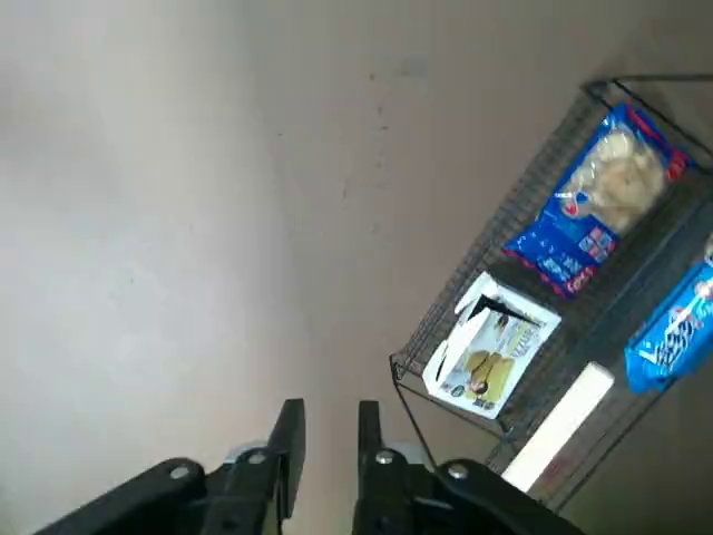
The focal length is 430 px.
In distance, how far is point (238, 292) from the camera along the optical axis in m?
0.55

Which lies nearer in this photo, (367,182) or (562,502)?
(367,182)

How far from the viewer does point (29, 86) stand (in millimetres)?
481

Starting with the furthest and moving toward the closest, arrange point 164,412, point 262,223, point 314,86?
1. point 164,412
2. point 262,223
3. point 314,86

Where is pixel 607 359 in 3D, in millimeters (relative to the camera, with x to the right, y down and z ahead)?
(326, 118, 559)

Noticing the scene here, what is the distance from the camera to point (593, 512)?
0.64m

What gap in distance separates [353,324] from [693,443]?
1.676ft

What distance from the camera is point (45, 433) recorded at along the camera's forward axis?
609 mm

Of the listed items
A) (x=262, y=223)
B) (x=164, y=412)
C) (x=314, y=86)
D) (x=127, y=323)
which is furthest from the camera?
(x=164, y=412)

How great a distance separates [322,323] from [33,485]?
0.50m

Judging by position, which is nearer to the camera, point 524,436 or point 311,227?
point 311,227

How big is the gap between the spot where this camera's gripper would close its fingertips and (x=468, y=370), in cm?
38.2

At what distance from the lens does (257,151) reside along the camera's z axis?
0.50m

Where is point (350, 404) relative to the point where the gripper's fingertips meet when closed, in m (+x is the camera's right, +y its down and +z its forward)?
(-0.002, 0.130, 0.435)

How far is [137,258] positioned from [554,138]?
51.9cm

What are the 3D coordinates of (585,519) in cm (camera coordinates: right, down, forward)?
(34.3, 37.8, 64.5)

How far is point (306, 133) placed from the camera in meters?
0.49

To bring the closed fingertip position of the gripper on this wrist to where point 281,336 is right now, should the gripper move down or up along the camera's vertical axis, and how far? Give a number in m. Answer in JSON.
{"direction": "down", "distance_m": 0.032}

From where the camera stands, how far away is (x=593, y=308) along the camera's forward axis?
1.780 ft

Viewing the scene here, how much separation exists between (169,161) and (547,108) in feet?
1.44

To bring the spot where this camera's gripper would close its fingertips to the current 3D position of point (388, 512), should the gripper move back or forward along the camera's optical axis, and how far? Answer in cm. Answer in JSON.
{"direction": "back", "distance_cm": 7.4}

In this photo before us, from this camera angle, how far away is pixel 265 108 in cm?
48.6

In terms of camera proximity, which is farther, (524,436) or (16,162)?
(524,436)

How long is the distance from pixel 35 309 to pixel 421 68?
56.7 centimetres

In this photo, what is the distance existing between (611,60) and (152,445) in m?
0.76

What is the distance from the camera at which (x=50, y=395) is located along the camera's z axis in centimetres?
59.1

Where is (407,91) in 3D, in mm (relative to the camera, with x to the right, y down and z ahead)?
(55, -198, 480)
